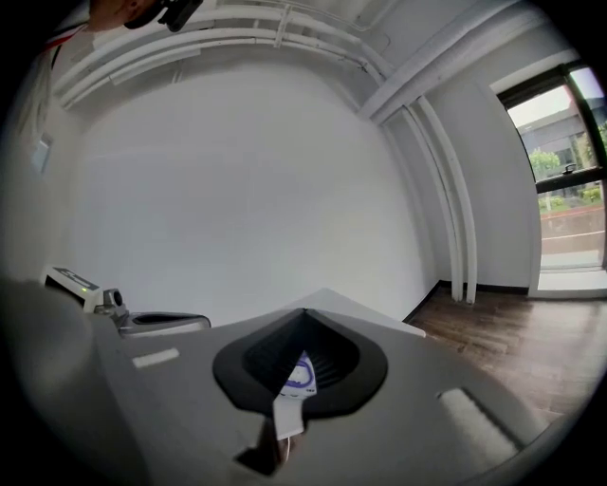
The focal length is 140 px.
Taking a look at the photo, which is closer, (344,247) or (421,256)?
(344,247)

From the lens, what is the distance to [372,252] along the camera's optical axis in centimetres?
94.1

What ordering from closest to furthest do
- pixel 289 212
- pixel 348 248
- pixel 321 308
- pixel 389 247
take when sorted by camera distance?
pixel 321 308, pixel 289 212, pixel 348 248, pixel 389 247

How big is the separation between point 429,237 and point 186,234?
2009 mm

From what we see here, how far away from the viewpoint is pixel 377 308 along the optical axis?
927 mm

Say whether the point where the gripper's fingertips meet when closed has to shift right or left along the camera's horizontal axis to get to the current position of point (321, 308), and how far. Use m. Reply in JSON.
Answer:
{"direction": "right", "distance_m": 0.077}

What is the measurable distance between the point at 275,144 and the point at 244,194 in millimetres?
380

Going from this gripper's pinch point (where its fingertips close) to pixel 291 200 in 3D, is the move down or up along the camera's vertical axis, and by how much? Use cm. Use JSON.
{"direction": "up", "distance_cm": 28.2}

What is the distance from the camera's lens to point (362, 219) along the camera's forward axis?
935 mm

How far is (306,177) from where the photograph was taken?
820 mm

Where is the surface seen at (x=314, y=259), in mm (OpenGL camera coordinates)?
(48, -100, -795)

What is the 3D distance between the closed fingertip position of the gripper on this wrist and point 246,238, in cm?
65.0

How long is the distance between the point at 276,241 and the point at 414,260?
4.016 feet

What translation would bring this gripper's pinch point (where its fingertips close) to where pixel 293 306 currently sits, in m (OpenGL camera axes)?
(-0.055, -0.276, -0.587)

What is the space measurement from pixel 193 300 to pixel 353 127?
1.665 m

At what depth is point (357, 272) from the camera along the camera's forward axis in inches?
34.87

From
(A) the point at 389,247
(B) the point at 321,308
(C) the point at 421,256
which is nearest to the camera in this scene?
(B) the point at 321,308

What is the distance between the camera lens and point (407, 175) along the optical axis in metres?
1.206

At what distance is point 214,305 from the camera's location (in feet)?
1.997

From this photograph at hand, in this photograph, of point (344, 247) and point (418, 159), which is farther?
point (418, 159)

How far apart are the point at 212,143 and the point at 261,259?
2.389 feet

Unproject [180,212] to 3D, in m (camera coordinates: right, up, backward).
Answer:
(-0.631, 0.150, -0.580)

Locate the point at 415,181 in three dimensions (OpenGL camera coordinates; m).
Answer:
(1.142, 0.624, -1.206)

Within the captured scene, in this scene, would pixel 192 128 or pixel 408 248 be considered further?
pixel 408 248

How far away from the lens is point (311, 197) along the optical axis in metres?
0.819

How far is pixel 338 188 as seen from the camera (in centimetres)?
88.8

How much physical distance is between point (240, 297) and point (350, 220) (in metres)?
0.782
